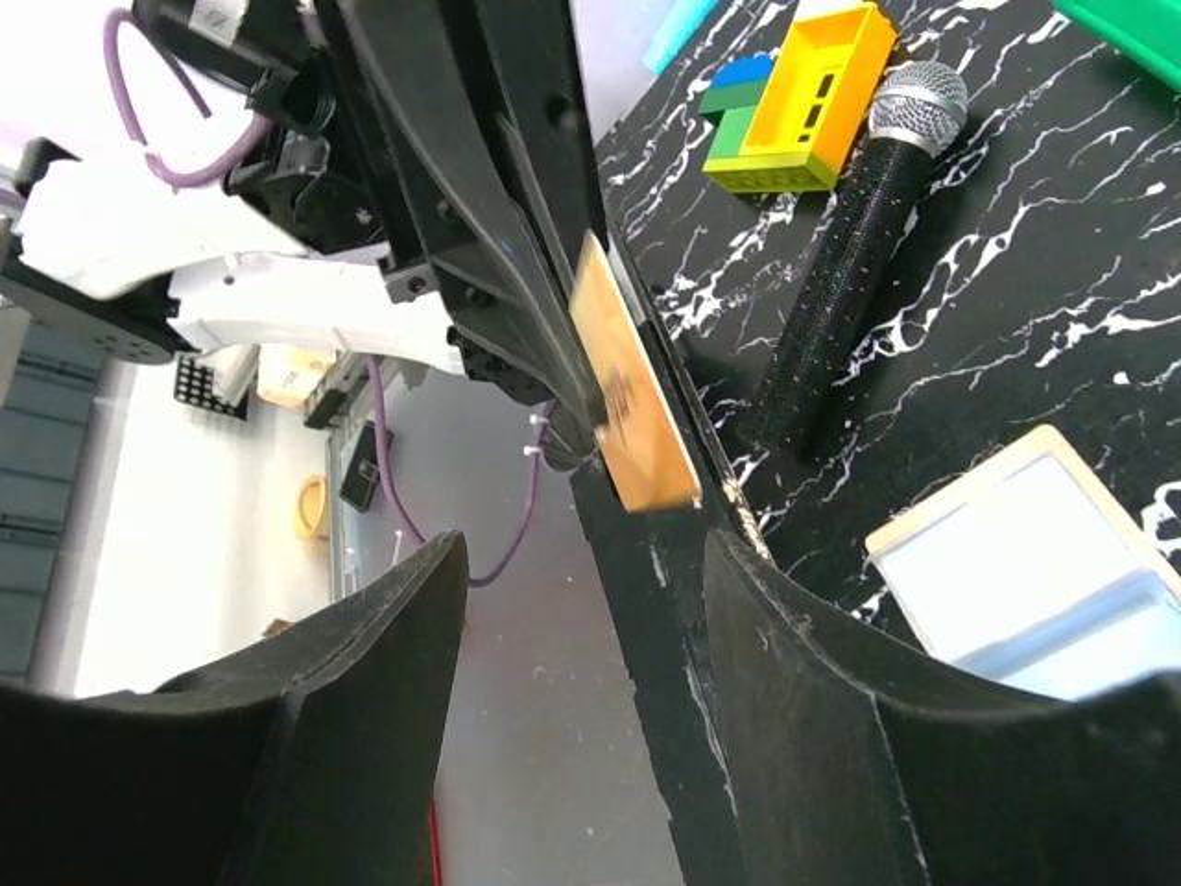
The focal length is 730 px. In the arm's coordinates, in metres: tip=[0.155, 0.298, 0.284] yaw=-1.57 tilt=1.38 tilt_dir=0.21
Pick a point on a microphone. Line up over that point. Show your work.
Microphone: pixel (919, 102)
Spot straight below the gripper: (1037, 664)
Gap right in the image: about 0.023 m, ignoring height (the point only appears left of the landing spot because of the viewpoint)
Gap up in the image: about 0.282 m
Image right, in the arm's axes = (cos(yaw), sin(yaw)) = (cos(-1.57), sin(-1.57)) = (0.001, -1.000)
Image up, in the arm's axes = (-sin(yaw), cos(yaw)) = (1.000, 0.001)
Move = gap right * image right + gap up * image up = 0.023 * (0.001, -1.000) + 0.282 * (1.000, 0.001) = (0.282, -0.023) m
New position = tip + move = (0.155, 0.298) + (0.282, -0.023) = (0.437, 0.275) m
Distance to move = sqrt(0.282^2 + (-0.023)^2) = 0.283 m
Already lined up (within 0.02 m)? 0.283 >= 0.02, so no
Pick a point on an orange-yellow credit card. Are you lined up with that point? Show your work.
Orange-yellow credit card: pixel (641, 443)
Spot straight below the gripper: (1037, 664)
Gap right in the image: about 0.002 m
Gap up in the image: about 0.027 m
Image right, in the arm's axes = (cos(yaw), sin(yaw)) = (cos(-1.57), sin(-1.57)) = (0.001, -1.000)
Image up, in the arm's axes = (-sin(yaw), cos(yaw)) = (1.000, 0.001)
Move = gap right * image right + gap up * image up = 0.002 * (0.001, -1.000) + 0.027 * (1.000, 0.001) = (0.027, -0.002) m
New position = tip + move = (0.155, 0.298) + (0.027, -0.002) = (0.182, 0.296) m
Distance to move = sqrt(0.027^2 + (-0.002)^2) = 0.027 m
Lined up (within 0.02 m)? 0.027 >= 0.02, so no
